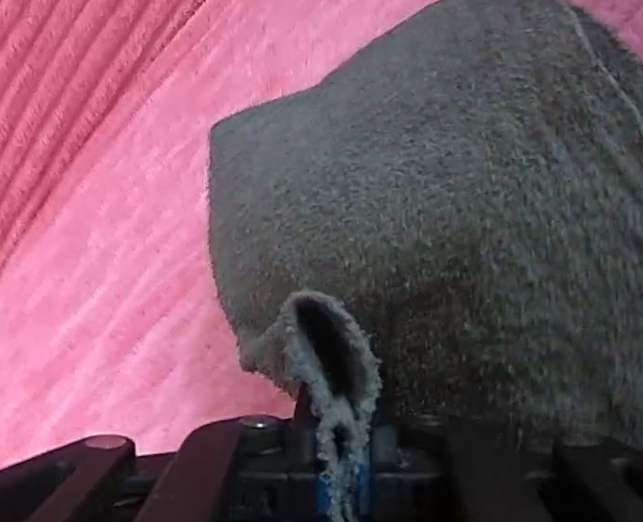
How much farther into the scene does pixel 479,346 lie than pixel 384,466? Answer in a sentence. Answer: It's 45 millimeters farther away.
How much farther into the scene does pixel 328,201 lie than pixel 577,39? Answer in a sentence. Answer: It's 29 millimeters farther away.
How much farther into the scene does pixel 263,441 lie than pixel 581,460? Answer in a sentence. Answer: It's 20 millimeters farther away.
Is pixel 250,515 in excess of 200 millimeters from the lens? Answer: no
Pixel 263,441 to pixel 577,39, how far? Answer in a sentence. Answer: It comes to 112 millimeters.
